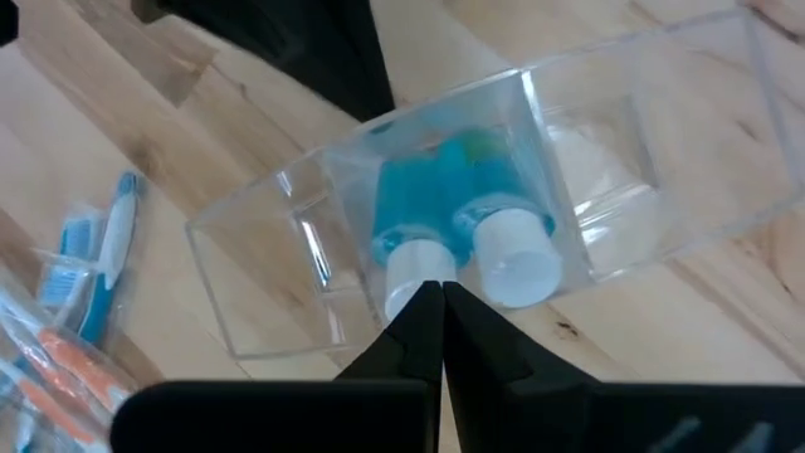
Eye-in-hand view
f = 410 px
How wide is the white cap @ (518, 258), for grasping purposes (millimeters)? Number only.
21
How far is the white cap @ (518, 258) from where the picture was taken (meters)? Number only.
0.111
